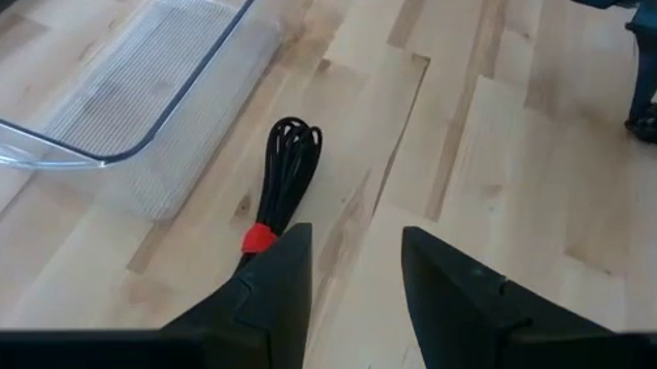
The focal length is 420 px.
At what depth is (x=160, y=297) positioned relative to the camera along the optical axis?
253 millimetres

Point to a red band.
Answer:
(259, 239)

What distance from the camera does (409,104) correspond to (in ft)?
1.133

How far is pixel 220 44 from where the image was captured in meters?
0.222

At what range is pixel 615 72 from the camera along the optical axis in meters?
0.388

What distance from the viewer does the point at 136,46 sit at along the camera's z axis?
1.136 ft

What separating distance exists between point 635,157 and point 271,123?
0.964 feet

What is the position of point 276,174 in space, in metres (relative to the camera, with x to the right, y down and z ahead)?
(-0.034, -0.007, 0.275)

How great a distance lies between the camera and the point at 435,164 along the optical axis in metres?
0.320

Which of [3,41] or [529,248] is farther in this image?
[3,41]

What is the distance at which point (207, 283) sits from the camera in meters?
0.260

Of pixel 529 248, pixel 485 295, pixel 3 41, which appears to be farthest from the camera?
pixel 3 41

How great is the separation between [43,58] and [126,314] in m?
0.228

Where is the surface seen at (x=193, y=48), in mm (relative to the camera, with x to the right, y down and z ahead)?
(-114, -115, 351)

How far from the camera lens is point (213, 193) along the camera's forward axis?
289 millimetres

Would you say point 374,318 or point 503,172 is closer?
point 374,318

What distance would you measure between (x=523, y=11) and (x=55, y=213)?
1.462 feet

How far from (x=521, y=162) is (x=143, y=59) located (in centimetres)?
31.5
